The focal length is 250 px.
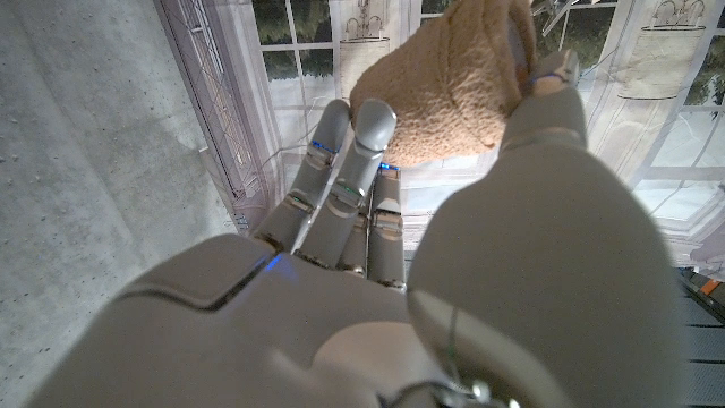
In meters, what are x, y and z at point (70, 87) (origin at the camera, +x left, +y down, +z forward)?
(0.552, -0.215, 0.470)

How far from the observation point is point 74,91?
0.475 metres

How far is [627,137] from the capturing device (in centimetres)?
54.3

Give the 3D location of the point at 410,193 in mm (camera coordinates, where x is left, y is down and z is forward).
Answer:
(-115, -48, 664)

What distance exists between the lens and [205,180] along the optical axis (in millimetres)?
865

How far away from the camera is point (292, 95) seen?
0.628m

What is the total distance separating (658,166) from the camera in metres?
0.562

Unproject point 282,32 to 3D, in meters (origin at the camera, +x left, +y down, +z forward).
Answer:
(0.186, -0.368, 0.555)

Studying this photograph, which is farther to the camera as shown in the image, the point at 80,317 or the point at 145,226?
the point at 145,226

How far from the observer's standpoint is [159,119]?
0.665 metres

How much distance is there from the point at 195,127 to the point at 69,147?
0.357 metres

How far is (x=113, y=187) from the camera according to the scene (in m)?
0.556

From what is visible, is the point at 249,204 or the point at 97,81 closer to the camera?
the point at 97,81

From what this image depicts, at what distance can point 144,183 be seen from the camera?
632 millimetres

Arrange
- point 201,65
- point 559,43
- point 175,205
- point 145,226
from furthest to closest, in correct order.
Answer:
point 175,205 → point 145,226 → point 201,65 → point 559,43

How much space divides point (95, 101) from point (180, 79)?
0.264m

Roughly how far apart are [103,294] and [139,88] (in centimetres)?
44.3

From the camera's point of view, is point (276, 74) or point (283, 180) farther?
point (283, 180)

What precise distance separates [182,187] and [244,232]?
21.8 centimetres

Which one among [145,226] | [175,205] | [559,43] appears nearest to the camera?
[559,43]

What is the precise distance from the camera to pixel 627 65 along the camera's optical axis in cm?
48.3

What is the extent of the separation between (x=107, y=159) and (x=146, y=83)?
8.25 inches

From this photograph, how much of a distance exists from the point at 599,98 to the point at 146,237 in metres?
1.080
